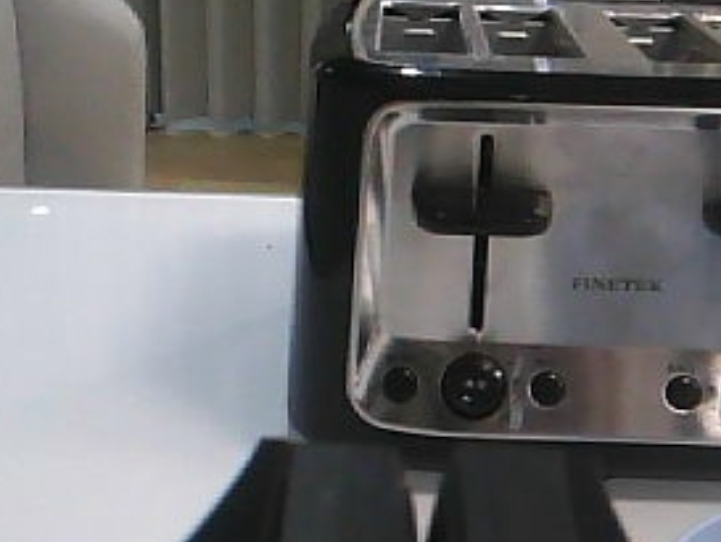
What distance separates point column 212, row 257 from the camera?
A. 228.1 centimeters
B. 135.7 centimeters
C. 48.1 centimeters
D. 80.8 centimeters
D
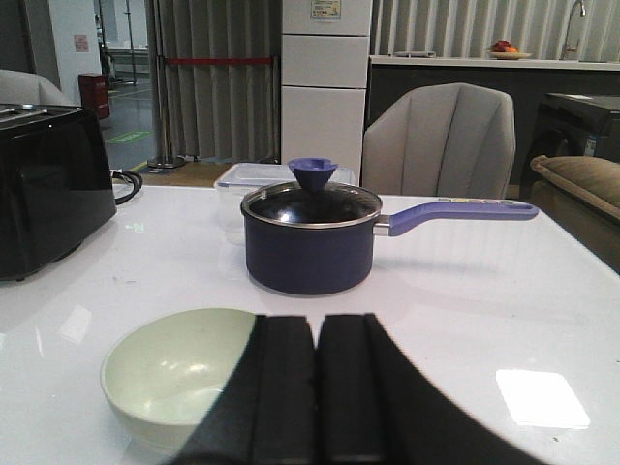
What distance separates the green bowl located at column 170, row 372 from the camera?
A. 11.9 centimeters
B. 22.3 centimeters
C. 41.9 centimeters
C
